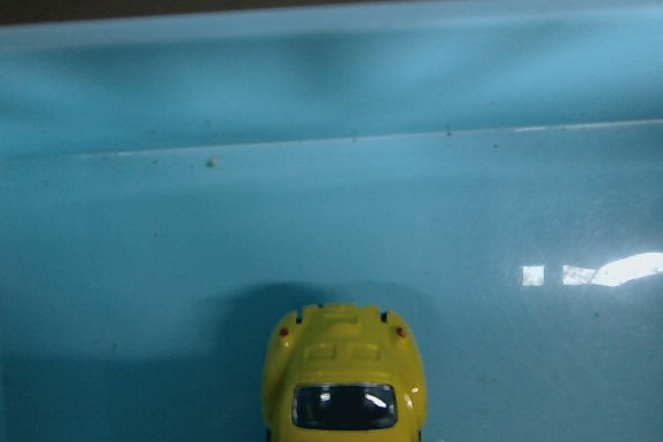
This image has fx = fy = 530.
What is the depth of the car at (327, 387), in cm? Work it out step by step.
Physical size ~ 4.3 cm
Edge pixels: (263, 387), (426, 387)
Size in the image = 426 - 263 = 163 px
Depth = focal length * physical size / size in the image = 530 * 4.3 / 163 = 14.0 cm
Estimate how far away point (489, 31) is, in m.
0.092
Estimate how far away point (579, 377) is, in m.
0.186
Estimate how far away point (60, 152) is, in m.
0.182
